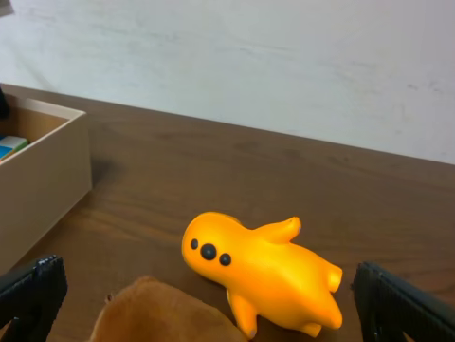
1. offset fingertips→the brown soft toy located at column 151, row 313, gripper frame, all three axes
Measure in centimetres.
Measured from the fingertips in the gripper frame, the brown soft toy located at column 151, row 313 lies 3.6 cm left, 9.3 cm down and 6.7 cm forward.
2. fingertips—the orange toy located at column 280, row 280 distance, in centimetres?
The Euclidean distance from the gripper fingertips to the orange toy located at column 280, row 280 is 15.9 cm.
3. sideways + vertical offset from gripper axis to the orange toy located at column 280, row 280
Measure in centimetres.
Aligning the claw with the orange toy located at column 280, row 280 in the end effector's frame takes 5.6 cm right and 10.4 cm down.
